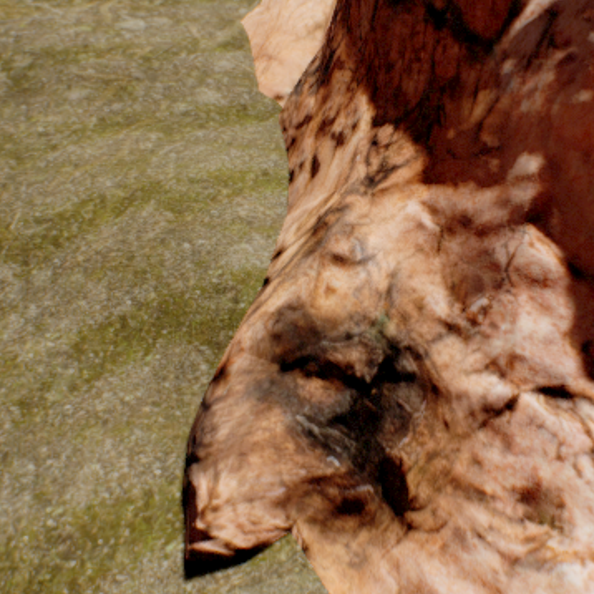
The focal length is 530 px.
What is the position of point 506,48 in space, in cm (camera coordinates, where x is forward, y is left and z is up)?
(594, -253, 299)

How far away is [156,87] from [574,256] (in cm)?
1183

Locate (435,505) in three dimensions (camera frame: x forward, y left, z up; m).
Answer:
(6.28, -1.66, -2.43)

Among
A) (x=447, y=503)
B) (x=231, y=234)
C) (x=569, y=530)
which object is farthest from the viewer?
(x=231, y=234)

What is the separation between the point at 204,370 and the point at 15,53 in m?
11.2

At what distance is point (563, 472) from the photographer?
513cm

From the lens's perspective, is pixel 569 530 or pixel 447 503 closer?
pixel 569 530

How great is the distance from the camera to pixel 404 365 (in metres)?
6.86

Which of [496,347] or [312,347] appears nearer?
[496,347]

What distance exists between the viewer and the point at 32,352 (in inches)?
393

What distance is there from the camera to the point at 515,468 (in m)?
5.54

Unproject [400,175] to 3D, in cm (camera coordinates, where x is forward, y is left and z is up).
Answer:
(761, -155, 182)

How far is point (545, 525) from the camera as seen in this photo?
5200mm

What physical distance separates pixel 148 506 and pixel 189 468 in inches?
39.0

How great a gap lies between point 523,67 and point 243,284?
5674mm

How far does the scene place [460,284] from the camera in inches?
255

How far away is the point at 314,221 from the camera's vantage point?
8.81 metres

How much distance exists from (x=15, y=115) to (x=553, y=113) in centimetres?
1298

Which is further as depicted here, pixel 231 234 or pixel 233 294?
pixel 231 234

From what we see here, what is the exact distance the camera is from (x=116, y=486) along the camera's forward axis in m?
8.28

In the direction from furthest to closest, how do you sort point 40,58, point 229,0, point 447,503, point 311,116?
point 229,0
point 40,58
point 311,116
point 447,503

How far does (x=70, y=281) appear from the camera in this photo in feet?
34.5

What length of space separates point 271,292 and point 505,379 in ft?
13.2
